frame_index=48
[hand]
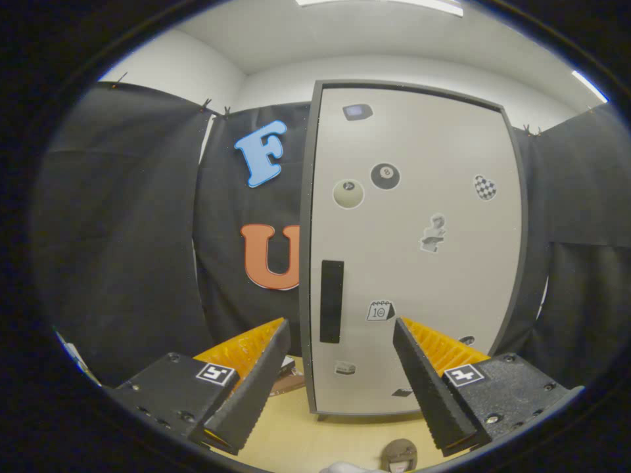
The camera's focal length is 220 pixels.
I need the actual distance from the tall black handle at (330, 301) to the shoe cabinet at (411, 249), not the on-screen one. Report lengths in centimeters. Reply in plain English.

Straight line: 14.3 cm.

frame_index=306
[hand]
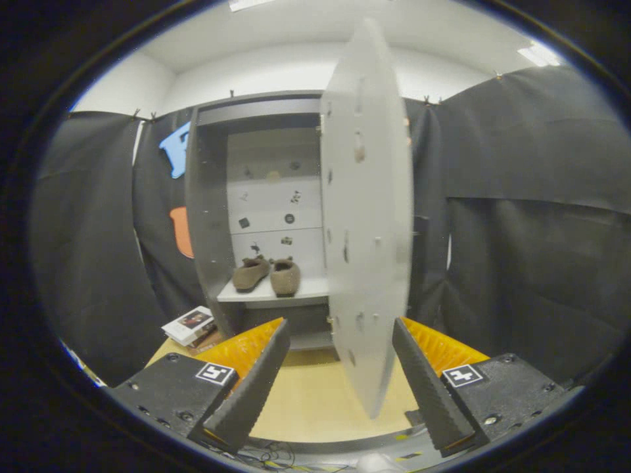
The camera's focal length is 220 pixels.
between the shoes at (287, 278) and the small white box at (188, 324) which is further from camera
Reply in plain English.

That would be the small white box.

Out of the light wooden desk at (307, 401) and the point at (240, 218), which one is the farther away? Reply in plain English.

The point at (240, 218) is more distant.

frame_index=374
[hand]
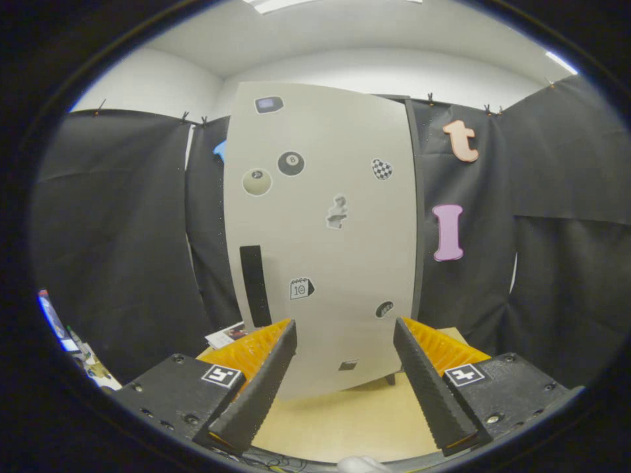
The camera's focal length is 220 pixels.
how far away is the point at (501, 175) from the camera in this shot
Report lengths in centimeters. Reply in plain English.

I'd estimate 76.2 cm.

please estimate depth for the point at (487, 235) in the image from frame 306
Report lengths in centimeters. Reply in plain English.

It's roughly 81.1 cm from the lens.

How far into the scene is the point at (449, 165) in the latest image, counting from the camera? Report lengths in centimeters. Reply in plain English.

It's 83.0 cm away.

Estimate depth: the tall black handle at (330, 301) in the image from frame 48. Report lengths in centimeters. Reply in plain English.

It's 29.8 cm away.

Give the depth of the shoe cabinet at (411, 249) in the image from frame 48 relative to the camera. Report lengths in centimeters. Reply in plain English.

27.5 cm.

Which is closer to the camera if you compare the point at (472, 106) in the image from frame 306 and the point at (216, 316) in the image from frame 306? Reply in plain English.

Closer: the point at (216, 316) in the image from frame 306

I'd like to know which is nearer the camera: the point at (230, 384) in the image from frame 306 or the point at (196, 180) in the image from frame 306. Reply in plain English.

That would be the point at (230, 384) in the image from frame 306.

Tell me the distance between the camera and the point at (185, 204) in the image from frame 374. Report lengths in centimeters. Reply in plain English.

Looks like 103.5 cm.

